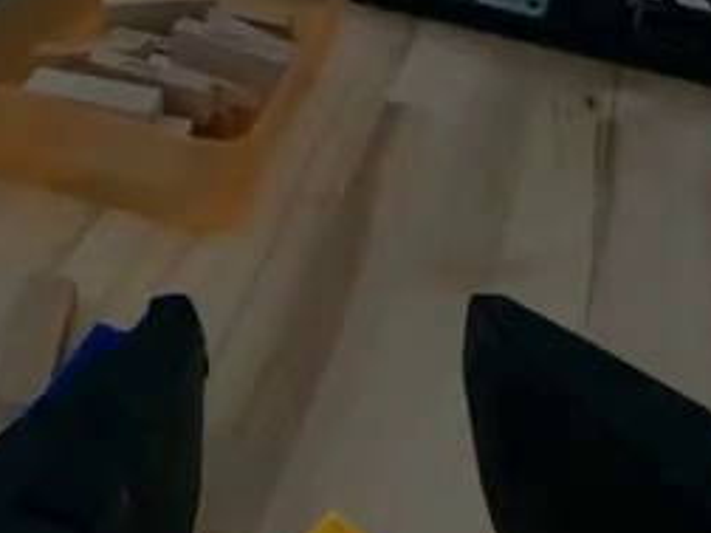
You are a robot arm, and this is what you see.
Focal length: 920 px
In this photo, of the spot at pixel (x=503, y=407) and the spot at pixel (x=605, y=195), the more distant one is the spot at pixel (x=605, y=195).
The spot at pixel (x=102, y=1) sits 56.6 cm from the camera.
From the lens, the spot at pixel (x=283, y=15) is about 63.2 cm away.
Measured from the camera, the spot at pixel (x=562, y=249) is 51.4 cm away.
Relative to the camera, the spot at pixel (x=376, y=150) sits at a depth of 55.4 cm.
